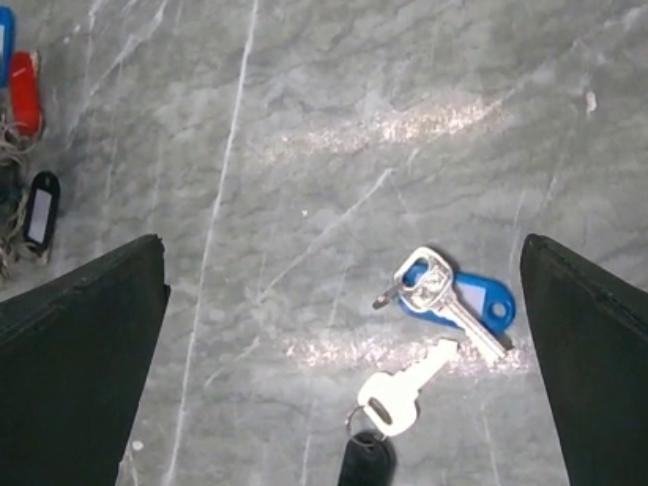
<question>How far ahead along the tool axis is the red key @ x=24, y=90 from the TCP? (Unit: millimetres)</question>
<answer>182 mm</answer>
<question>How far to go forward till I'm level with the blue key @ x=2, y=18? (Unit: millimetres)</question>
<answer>222 mm</answer>
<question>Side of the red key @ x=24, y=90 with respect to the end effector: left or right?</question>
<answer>left</answer>
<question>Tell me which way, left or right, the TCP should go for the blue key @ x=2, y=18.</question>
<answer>left</answer>
